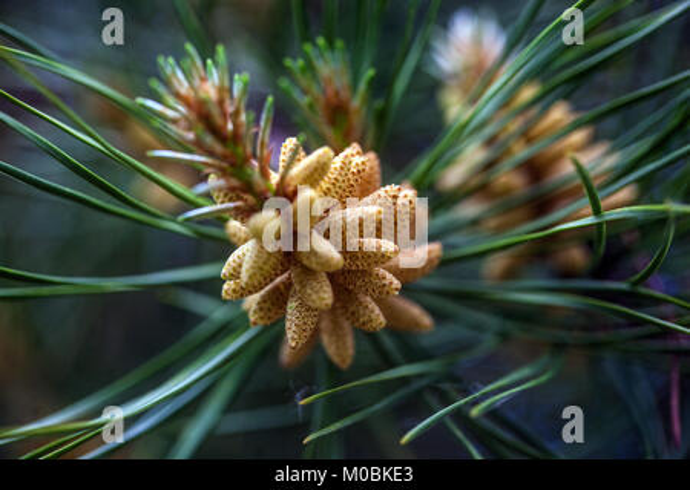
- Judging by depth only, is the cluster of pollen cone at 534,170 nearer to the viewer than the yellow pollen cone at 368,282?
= no
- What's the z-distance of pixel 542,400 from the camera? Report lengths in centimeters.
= 23
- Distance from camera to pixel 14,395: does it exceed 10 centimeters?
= yes
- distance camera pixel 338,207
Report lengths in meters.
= 0.13
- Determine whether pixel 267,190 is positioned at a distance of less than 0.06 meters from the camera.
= no
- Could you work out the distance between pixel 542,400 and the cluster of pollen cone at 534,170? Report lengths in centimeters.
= 9
